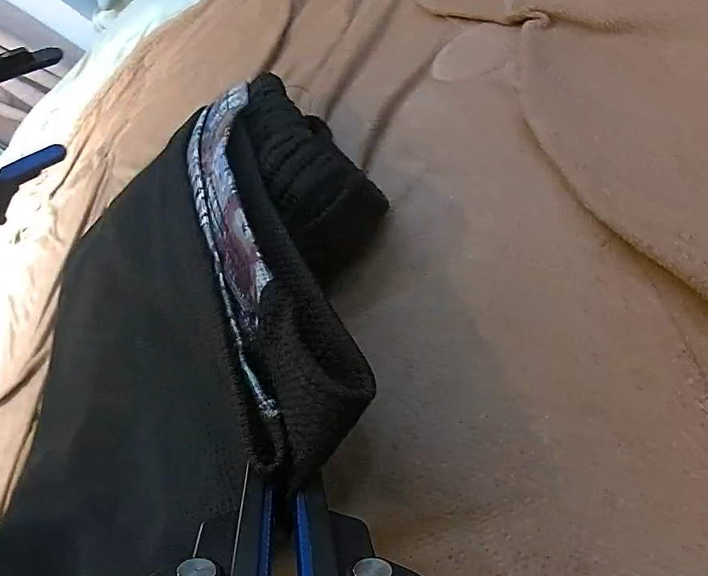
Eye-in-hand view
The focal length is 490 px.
What depth would a depth sensor at the camera report for the spot at pixel column 430, row 235? 0.175 m
Could you estimate how far the spot at pixel column 570, row 381 is from the camera? 0.121 m
Which has the larger distance to the camera, the spot at pixel column 498, row 41 or the spot at pixel column 533, row 89? the spot at pixel column 498, row 41
what depth is the spot at pixel column 419, row 223 at 0.182 m
Would you say the spot at pixel column 451, row 184 lies more than 0.4 m from where the camera is? Yes or no? no
Let me know the depth of the spot at pixel column 450, row 100. 0.208 m
Determine the distance from the spot at pixel column 570, row 381 to the spot at pixel column 430, row 235. 0.074 m
